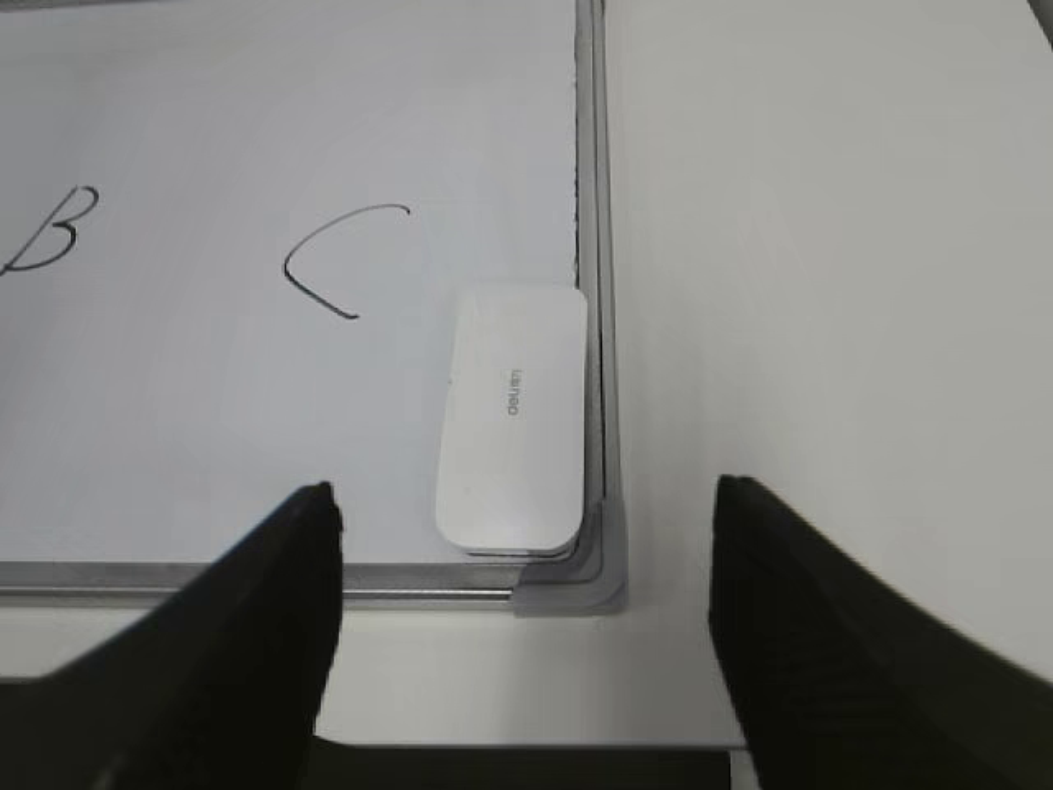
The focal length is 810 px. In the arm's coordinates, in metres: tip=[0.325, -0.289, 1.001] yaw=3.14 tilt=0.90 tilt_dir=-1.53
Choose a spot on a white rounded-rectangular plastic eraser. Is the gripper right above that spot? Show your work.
White rounded-rectangular plastic eraser: at (510, 492)
Spot straight below the gripper: (547, 685)
Offset right in the image ≈ -0.013 m
Offset up in the image ≈ 0.072 m
Image right, in the arm's axes = (cos(yaw), sin(yaw)) = (cos(3.14), sin(3.14)) = (-1.000, 0.002)
Image up, in the arm's axes = (-sin(yaw), cos(yaw)) = (-0.002, -1.000)
Move = offset right × image right + offset up × image up = -0.013 × (-1.000, 0.002) + 0.072 × (-0.002, -1.000) = (0.013, -0.072) m
New position = tip + move = (0.325, -0.289) + (0.013, -0.072) = (0.338, -0.361) m
Distance to move = √(0.013² + (-0.072)²) = 0.073 m
Lined up (within 0.02 m)? 0.073 ≥ 0.02, so no
